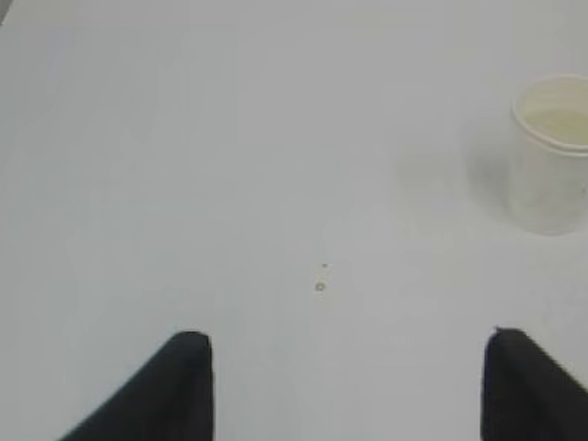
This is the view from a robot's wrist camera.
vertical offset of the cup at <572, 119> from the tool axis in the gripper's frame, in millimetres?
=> Shift 60 mm down.
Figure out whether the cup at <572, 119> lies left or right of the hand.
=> I'd say right.
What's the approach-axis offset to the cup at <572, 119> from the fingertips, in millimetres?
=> The cup at <572, 119> is 381 mm ahead.
